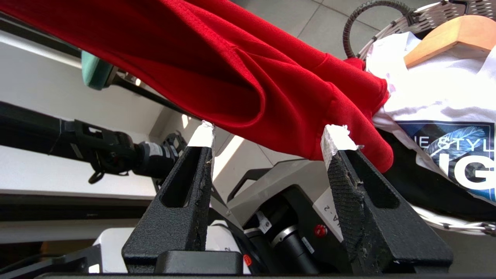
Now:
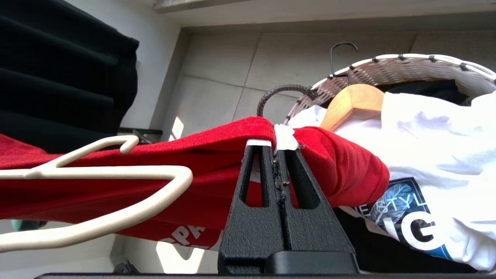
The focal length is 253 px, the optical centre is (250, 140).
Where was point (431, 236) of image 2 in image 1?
[484, 179]
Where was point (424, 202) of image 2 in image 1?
[491, 149]
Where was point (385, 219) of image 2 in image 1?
[442, 154]
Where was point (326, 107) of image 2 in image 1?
[421, 37]
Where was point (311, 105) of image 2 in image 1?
[404, 32]
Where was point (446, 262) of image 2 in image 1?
[483, 203]
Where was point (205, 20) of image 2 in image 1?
out of view
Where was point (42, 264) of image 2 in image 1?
[97, 123]
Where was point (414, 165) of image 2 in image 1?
out of view
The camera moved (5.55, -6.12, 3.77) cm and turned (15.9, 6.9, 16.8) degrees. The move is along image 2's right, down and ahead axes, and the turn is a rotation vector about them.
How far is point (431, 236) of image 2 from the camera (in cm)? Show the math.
Match in image 1: (484, 179)
Lens distortion: small
Corrected for the turn = (484, 179) rotated by (-15.9, -6.9, -16.8) degrees = (452, 183)
Shift in y = 183 − 236 = -53 px
Pixels from centre = 183 − 140 = 43 px
Depth = (focal length × move down − pixels from centre × move ahead) / shift = (253 × (-6.12) − 43 × 3.77) / (-53) = (-1548.36 − 162.11) / (-53) = -1710.47 / (-53) = 32.3 cm
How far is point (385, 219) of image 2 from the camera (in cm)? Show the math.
Match in image 1: (442, 154)
Lens distortion: small
Corrected for the turn = (442, 154) rotated by (-15.9, -6.9, -16.8) degrees = (408, 172)
Shift in y = 172 − 219 = -47 px
Pixels from centre = 172 − 140 = 32 px
Depth = (focal length × move down − pixels from centre × move ahead) / shift = (253 × (-6.12) − 32 × 3.77) / (-47) = (-1548.36 − 120.64) / (-47) = -1669 / (-47) = 35.5 cm
